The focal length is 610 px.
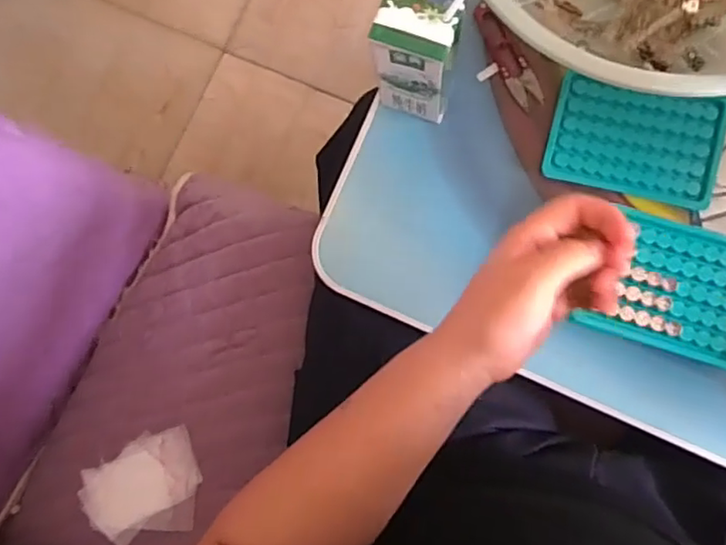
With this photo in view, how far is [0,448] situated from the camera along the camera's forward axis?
1.828 ft

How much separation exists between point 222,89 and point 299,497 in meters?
0.842

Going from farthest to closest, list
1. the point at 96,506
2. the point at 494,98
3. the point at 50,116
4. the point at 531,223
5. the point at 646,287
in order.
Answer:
the point at 50,116, the point at 96,506, the point at 494,98, the point at 646,287, the point at 531,223

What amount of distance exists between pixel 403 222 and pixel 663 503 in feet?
0.976

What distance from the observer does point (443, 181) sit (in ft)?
1.713

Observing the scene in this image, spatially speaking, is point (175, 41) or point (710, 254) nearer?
point (710, 254)

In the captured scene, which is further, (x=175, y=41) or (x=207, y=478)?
(x=175, y=41)

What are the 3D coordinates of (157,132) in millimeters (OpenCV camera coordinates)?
(-378, -258, 1105)

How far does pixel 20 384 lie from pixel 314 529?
0.329 meters

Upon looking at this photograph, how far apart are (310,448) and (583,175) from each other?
12.14 inches

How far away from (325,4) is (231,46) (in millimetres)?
184

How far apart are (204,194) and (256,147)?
45.4 centimetres

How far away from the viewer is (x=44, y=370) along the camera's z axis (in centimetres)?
57.0

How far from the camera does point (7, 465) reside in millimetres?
586

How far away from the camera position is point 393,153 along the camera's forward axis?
521mm

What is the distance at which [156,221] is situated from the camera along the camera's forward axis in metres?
0.639

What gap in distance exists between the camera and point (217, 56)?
114.4 cm

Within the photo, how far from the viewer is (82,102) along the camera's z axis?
42.96 inches

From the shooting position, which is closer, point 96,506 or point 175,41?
point 96,506

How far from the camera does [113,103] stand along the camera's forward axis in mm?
1092

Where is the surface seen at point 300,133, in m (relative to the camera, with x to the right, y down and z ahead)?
(-0.110, -0.244, 1.061)

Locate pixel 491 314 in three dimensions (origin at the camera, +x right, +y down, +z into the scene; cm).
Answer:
(7.1, 2.3, 34.1)

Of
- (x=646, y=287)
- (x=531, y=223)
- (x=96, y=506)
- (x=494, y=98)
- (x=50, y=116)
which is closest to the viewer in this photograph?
(x=531, y=223)
